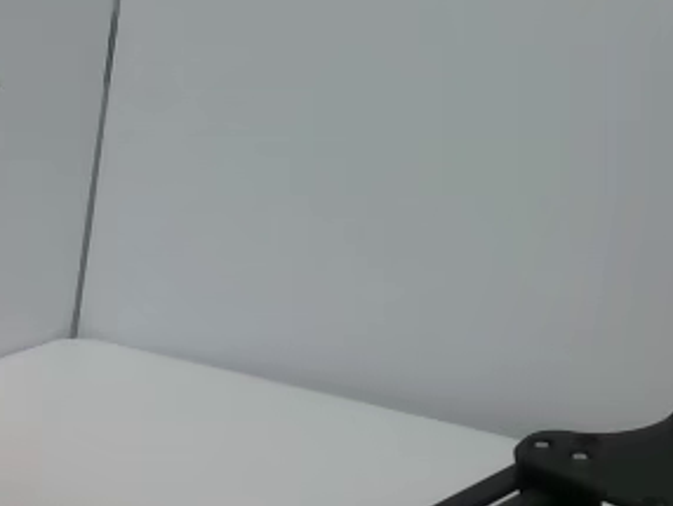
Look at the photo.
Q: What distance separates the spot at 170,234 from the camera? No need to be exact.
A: 0.86 meters
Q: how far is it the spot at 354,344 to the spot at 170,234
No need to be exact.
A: 0.13 meters
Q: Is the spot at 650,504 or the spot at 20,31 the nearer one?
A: the spot at 650,504
